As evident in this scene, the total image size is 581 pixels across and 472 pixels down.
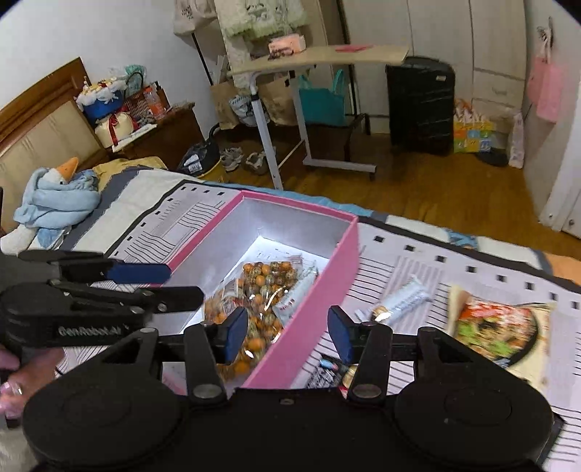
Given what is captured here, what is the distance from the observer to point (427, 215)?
102.3 cm

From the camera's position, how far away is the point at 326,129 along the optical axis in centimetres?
141.9

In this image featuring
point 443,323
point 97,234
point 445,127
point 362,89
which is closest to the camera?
point 443,323

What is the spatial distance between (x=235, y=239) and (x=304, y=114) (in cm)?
108.8

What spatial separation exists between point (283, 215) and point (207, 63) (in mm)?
1690

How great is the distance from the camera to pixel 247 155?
156.7 centimetres

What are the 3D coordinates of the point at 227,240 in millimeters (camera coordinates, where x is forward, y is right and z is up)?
(435, -96, 19)

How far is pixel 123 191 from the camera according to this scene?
31.51 inches

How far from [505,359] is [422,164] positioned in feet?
4.179

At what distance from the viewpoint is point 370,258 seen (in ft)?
1.351

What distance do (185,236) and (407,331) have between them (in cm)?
45.1

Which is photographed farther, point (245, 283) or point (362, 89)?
point (362, 89)

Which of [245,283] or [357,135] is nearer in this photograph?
[245,283]

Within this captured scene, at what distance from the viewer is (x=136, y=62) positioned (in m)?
1.075

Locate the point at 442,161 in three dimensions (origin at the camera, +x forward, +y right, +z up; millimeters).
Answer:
(1231, 846, 492)

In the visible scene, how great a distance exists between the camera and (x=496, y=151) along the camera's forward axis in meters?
1.162

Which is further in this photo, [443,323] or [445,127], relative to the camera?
[445,127]

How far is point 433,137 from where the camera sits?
1.202 meters

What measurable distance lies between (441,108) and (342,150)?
0.609 metres

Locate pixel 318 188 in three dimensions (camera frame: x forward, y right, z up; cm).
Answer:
(125.9, 15.3, 30.1)

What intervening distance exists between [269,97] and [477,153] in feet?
4.056

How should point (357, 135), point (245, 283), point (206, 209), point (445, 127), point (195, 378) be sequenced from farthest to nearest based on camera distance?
point (357, 135)
point (445, 127)
point (206, 209)
point (245, 283)
point (195, 378)

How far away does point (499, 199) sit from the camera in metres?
0.979
